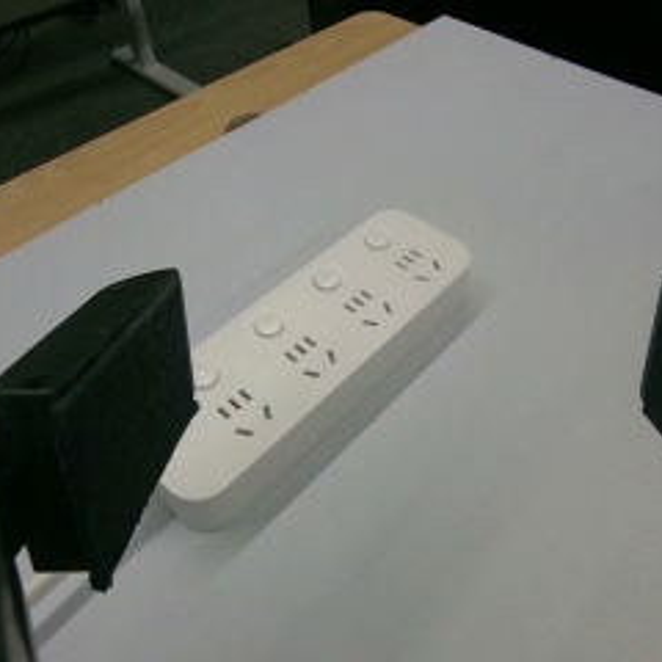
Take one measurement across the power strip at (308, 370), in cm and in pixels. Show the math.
Actual size ≈ 7.2 cm
Edge pixels: (250, 309), (345, 409)
Size in the image = √((345 - 250)² + (409 - 309)²) = 138 px
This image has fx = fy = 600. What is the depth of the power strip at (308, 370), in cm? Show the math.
Depth = focal length × actual size / size in the image = 600 × 7.2 / 138 = 31.3 cm
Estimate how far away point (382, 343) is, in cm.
29.8
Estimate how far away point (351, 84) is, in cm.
52.4
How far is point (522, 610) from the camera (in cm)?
24.7
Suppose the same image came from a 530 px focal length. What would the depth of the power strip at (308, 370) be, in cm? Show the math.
Depth = focal length × actual size / size in the image = 530 × 7.2 / 138 = 27.7 cm
